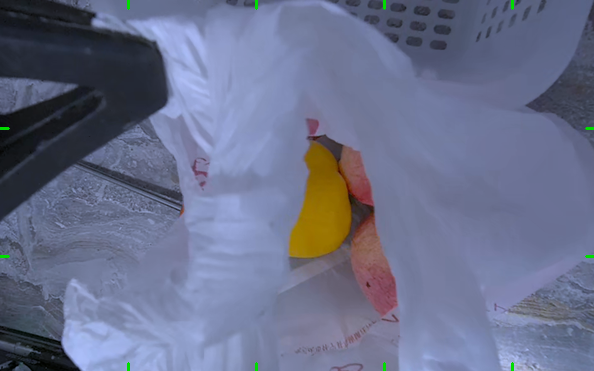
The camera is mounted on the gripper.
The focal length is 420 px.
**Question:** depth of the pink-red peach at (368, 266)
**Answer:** Roughly 26.7 centimeters

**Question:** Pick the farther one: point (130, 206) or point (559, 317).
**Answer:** Point (130, 206)

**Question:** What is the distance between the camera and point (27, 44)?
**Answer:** Roughly 8.7 centimeters

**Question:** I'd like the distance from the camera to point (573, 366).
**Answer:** Roughly 30.8 centimeters

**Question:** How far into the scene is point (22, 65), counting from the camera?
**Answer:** Roughly 9.0 centimeters

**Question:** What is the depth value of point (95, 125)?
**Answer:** Roughly 10.7 centimeters

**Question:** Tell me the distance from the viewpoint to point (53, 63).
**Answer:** Roughly 9.3 centimeters

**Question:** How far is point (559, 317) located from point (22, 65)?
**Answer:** Roughly 34.1 centimeters

